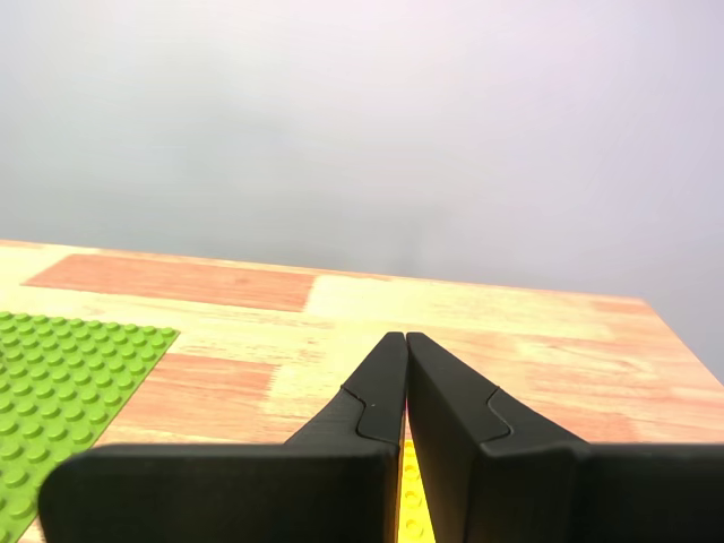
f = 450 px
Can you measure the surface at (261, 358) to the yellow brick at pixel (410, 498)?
approximately 16.6 centimetres
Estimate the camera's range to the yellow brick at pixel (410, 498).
approximately 25.8 centimetres
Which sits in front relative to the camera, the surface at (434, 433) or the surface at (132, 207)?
the surface at (434, 433)
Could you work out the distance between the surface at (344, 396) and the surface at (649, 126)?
approximately 100.9 centimetres
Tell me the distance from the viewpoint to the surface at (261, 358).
approximately 36.5 centimetres
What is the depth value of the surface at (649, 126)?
approximately 86.1 centimetres
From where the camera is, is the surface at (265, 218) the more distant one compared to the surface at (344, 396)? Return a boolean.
true
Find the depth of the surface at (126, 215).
approximately 104.5 centimetres
